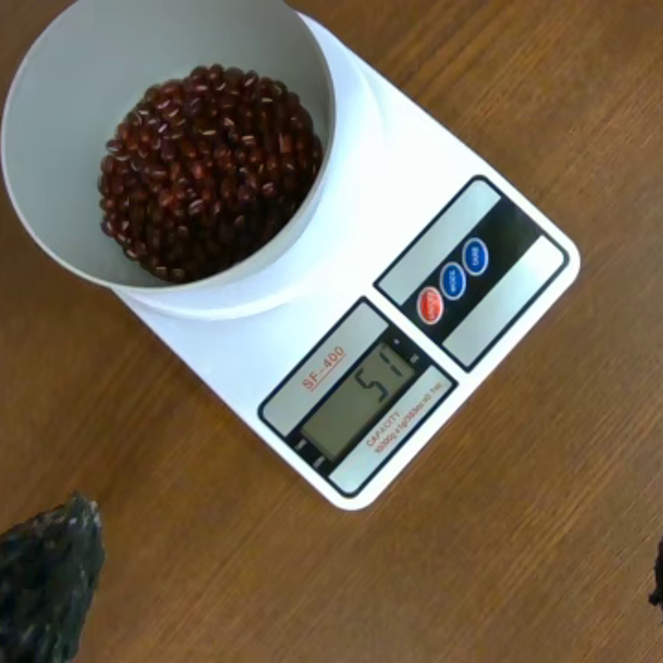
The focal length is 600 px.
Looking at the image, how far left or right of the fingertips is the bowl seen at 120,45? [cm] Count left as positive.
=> 10.5
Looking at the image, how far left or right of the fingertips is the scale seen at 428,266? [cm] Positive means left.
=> -1.7
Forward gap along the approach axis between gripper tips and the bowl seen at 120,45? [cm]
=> 18.6
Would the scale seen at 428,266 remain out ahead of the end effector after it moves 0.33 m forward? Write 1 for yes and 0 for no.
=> 0
